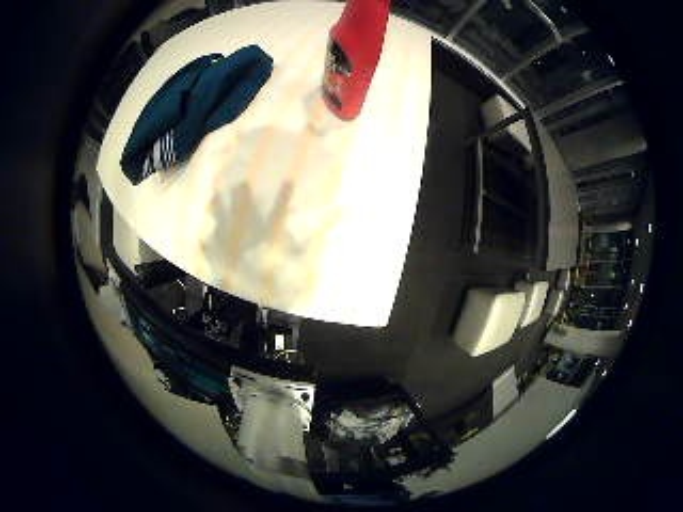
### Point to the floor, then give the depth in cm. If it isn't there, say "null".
(427, 310), 98.0cm

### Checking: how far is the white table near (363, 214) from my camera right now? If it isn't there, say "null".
25.1cm.

